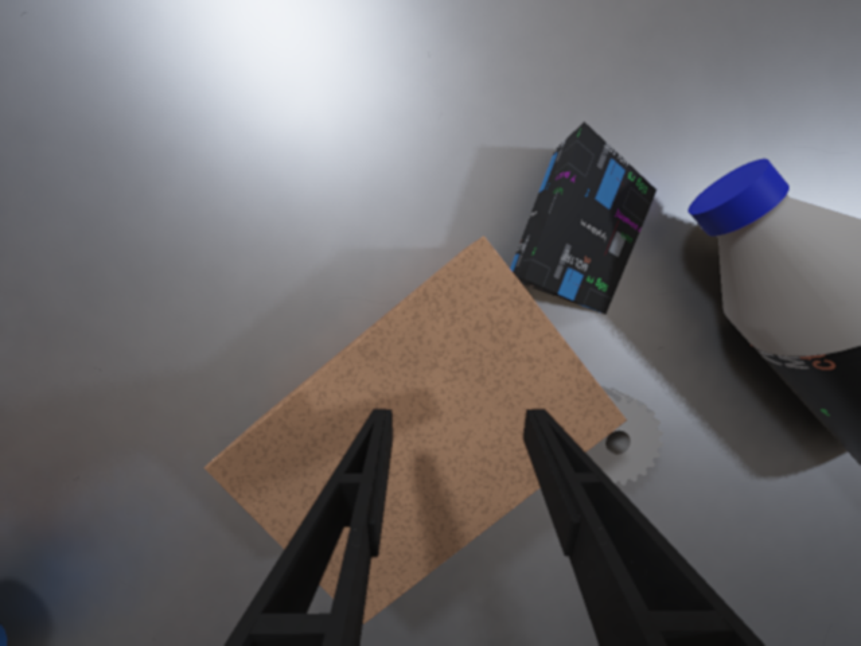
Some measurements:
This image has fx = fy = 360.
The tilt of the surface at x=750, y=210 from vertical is 56°.
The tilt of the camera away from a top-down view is 7°.
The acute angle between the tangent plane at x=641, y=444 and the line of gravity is 90°.
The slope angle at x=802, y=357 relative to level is 70°.
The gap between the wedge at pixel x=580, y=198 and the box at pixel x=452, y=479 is 0.6 centimetres.
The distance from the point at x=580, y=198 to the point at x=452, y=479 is 12.9 centimetres.
